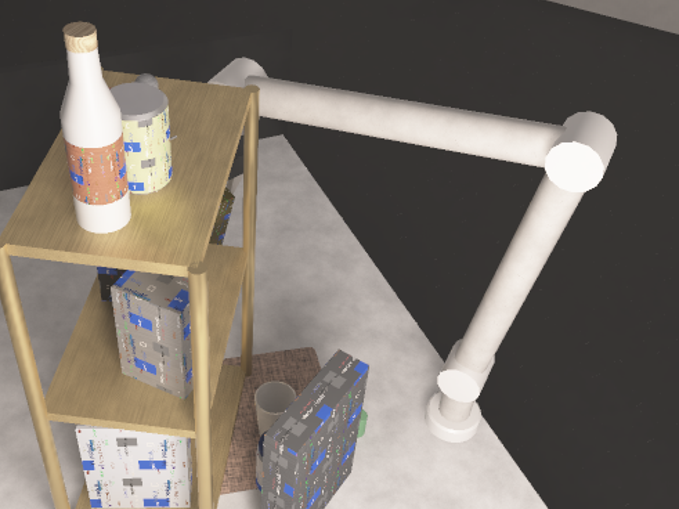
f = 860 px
depth separation the bottle at (93,137) to the spot at pixel (629,310):
195 centimetres
depth separation the box at (134,468) to the spot at pixel (242,422):
23 centimetres
depth separation the can at (145,136) to the spot at pixel (151,430):
19 centimetres
depth separation the spot at pixel (65,379) to the spot at pixel (217,224):
34 centimetres
measured depth of the spot at pixel (122,350):
115 centimetres
camera depth of the spot at pixel (188,192):
102 centimetres
